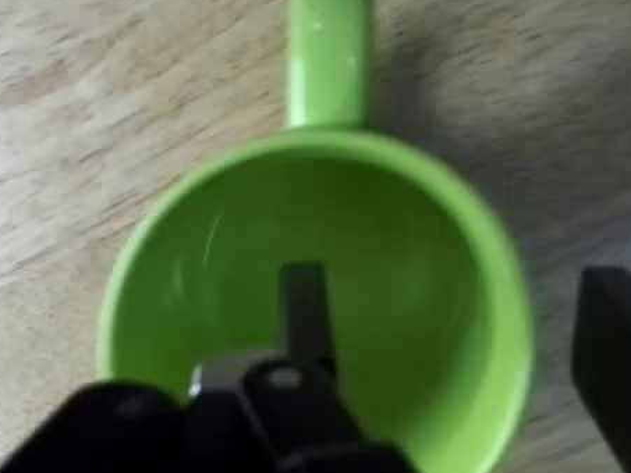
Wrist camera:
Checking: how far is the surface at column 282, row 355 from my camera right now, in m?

0.137 m.

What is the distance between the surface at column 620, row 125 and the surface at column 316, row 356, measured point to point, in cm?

17.8 cm.

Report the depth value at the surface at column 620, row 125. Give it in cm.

28.6 cm.

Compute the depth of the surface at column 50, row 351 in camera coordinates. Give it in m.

0.304 m.

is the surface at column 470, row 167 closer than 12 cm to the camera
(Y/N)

N.

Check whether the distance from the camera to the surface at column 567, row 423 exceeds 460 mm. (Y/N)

N.

